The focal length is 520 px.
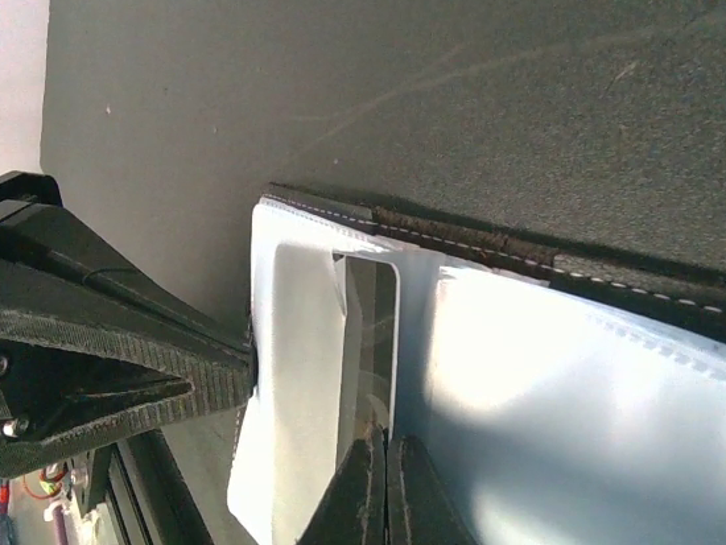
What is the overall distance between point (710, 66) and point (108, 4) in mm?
337

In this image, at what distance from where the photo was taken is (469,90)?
9.8 cm

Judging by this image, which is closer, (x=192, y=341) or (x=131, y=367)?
(x=192, y=341)

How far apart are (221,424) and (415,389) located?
0.362 feet

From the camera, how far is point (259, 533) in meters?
0.145

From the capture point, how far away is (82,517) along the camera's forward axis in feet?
1.000

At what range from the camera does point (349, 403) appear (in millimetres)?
111

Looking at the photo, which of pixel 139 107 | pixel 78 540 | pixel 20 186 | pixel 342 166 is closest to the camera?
pixel 342 166

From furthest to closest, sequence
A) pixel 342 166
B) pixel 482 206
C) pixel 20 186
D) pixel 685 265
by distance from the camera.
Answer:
pixel 20 186, pixel 342 166, pixel 482 206, pixel 685 265

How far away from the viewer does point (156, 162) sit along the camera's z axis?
0.784 feet

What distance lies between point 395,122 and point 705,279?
7.0 cm

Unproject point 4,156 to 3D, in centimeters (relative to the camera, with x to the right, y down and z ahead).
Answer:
(-37.8, -12.2, 54.8)

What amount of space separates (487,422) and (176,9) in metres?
0.217

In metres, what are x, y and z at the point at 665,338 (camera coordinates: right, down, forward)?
(0.039, 0.008, 0.065)

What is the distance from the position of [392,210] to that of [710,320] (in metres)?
0.065

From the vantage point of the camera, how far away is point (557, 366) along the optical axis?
7.5cm

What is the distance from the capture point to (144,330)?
0.132 meters

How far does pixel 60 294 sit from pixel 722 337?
0.455 ft

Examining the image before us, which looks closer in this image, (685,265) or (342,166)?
(685,265)

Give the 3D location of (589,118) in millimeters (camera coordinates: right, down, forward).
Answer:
(35, -24, 80)

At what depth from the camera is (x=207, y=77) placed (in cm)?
19.4

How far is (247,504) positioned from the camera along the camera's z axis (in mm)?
150

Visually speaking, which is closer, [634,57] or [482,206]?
[634,57]
